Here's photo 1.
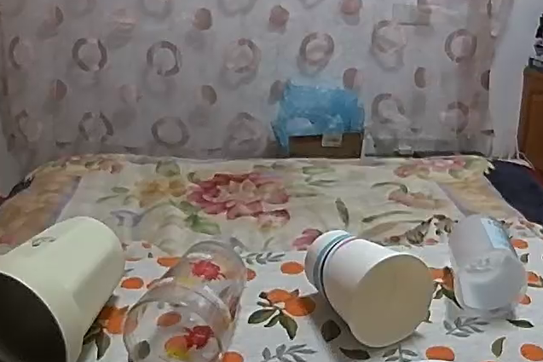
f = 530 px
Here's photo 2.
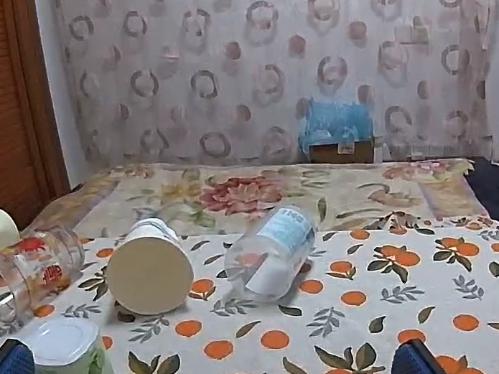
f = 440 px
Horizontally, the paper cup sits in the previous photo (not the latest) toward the right.
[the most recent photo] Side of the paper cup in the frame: left.
